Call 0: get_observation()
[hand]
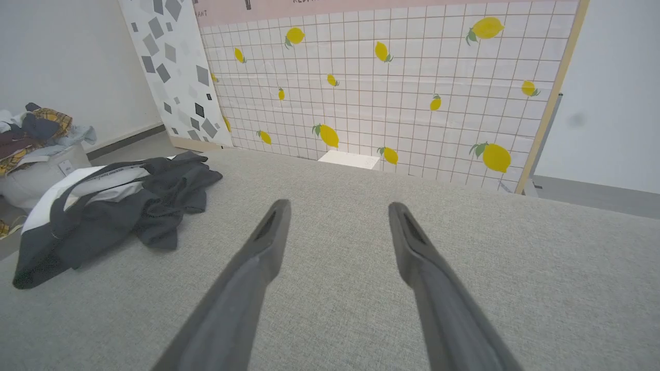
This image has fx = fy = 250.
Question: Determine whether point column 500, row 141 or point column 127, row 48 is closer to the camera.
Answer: point column 500, row 141

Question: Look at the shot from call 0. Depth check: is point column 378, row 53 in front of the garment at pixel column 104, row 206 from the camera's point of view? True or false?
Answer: False

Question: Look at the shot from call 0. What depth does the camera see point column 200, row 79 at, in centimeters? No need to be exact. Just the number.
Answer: 118

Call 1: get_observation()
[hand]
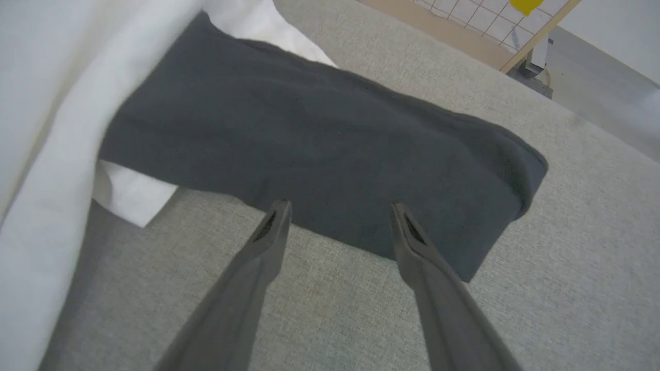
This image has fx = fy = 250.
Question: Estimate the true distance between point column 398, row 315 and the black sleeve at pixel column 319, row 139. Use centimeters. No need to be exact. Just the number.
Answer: 11

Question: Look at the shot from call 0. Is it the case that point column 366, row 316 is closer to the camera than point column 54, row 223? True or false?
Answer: True

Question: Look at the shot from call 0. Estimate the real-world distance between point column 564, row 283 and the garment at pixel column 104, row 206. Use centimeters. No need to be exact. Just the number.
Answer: 50

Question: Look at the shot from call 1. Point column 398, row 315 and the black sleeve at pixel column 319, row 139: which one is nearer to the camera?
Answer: point column 398, row 315

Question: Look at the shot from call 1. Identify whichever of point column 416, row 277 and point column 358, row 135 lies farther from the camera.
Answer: point column 358, row 135

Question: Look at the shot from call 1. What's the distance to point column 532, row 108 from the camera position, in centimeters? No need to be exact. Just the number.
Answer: 21

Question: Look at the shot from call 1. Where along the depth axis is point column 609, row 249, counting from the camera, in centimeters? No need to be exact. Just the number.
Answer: 17

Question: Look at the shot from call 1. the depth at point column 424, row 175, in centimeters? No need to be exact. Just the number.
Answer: 17

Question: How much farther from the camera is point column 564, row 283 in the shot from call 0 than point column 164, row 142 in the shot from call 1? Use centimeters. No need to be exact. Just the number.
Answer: 7

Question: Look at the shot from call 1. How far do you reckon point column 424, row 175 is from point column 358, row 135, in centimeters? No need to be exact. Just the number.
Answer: 5

